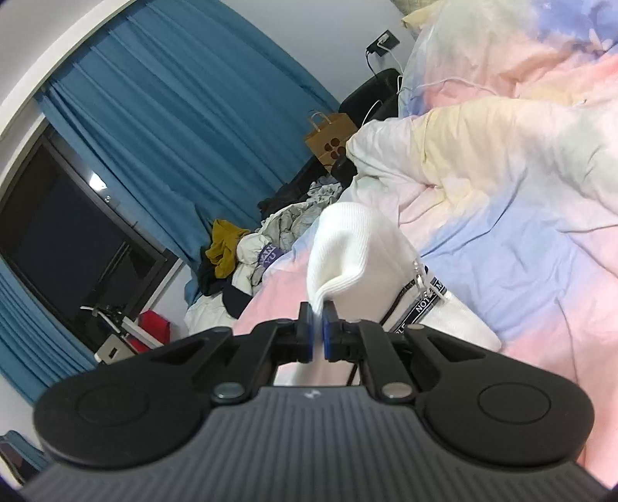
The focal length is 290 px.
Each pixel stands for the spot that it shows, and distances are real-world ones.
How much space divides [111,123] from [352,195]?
1614 mm

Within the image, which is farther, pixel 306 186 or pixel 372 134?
pixel 306 186

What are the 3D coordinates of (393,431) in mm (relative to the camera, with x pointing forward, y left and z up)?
(47, -16, -37)

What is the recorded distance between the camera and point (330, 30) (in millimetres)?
1295

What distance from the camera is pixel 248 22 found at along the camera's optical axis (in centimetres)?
152.2

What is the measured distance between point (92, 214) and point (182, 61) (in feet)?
3.848

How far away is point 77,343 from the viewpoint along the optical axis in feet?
4.496

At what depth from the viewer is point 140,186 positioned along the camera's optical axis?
1398mm

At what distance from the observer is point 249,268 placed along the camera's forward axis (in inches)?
46.13

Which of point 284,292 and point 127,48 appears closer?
point 284,292

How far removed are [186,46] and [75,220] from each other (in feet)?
4.555

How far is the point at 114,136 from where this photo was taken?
4.344 ft

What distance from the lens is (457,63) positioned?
44.5 cm

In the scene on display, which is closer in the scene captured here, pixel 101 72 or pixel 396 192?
pixel 396 192

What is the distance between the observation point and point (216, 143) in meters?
1.571

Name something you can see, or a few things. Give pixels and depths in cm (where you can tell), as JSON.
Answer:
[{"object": "pastel bed", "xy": [521, 232], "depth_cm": 27.9}, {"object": "white sweatshirt", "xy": [355, 263]}]

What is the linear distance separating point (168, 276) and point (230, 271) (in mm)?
615

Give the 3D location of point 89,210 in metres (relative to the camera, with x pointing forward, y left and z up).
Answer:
(1.507, 1.537, 0.230)
